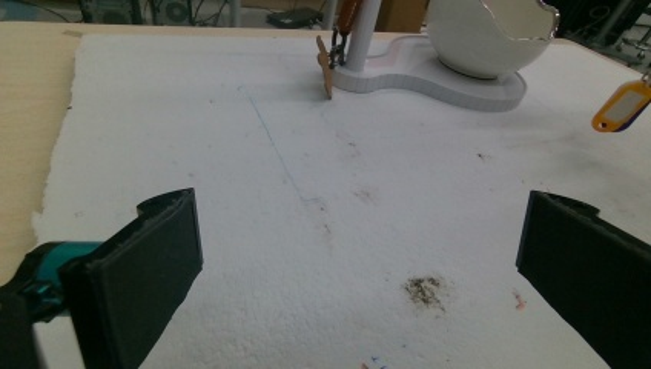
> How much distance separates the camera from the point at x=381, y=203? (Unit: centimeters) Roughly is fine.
22 centimeters, roughly.
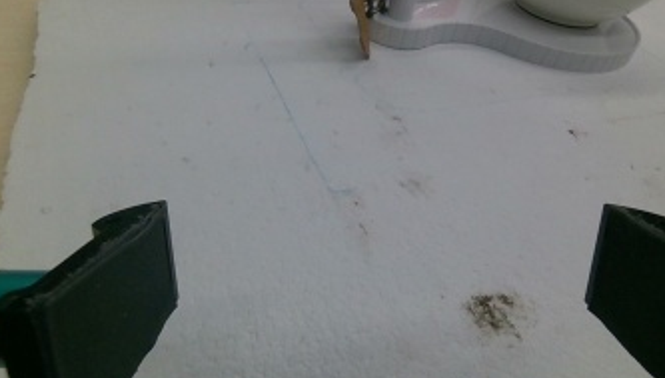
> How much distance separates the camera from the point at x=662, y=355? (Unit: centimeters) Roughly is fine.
7 centimeters, roughly.
